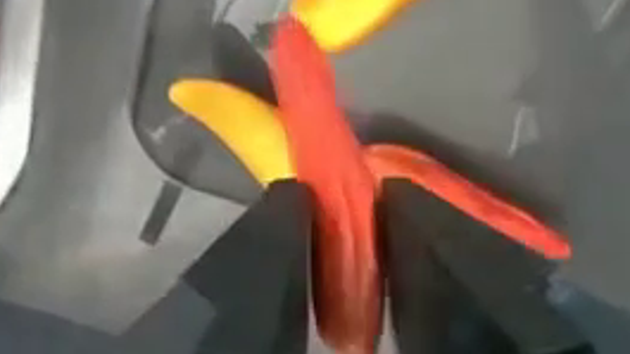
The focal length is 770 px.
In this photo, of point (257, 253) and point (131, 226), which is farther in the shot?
point (131, 226)

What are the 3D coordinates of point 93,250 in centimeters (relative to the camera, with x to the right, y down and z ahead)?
(-6.3, 2.1, 21.9)

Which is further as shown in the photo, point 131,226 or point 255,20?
point 131,226

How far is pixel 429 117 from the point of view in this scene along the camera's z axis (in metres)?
0.184

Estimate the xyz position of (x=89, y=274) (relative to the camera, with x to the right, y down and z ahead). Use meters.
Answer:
(-0.066, 0.028, 0.224)

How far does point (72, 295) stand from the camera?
229 mm

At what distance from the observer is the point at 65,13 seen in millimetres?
178

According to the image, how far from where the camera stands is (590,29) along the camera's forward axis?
0.547 ft

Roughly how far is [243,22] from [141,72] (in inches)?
1.18

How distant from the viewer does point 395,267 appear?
0.094 m

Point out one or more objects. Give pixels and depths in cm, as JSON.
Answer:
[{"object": "slender red chili pepper", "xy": [343, 217], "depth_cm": 9.8}]

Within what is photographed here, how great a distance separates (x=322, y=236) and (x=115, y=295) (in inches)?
5.69

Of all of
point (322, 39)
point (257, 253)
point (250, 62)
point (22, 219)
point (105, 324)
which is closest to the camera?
point (257, 253)

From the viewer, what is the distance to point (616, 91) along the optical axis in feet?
0.571

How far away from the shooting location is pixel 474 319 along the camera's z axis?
7.1 cm

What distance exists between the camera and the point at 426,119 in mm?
184

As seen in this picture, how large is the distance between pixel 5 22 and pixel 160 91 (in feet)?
0.136

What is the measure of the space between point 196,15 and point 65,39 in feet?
0.112
